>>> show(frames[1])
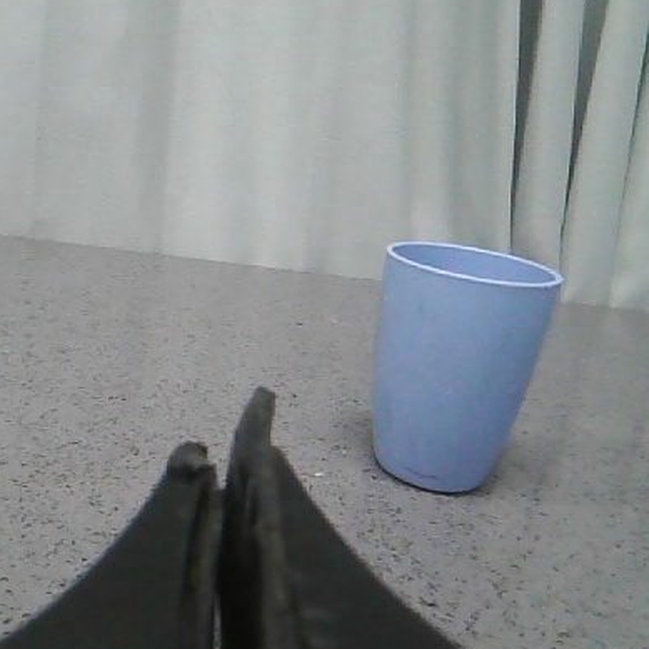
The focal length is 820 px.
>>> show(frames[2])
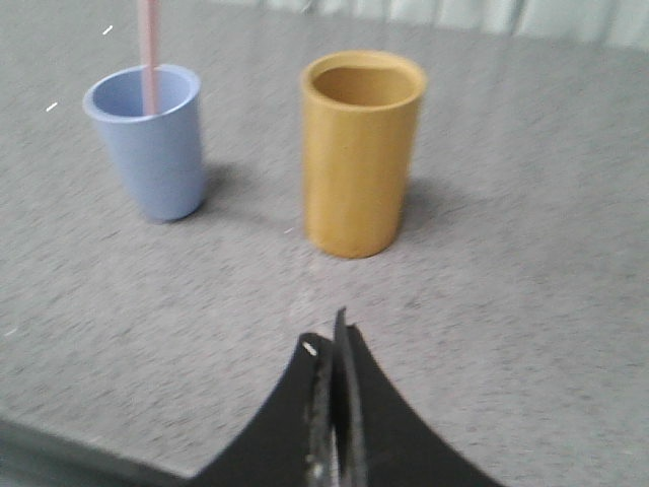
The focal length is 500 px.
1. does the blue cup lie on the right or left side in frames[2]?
Left.
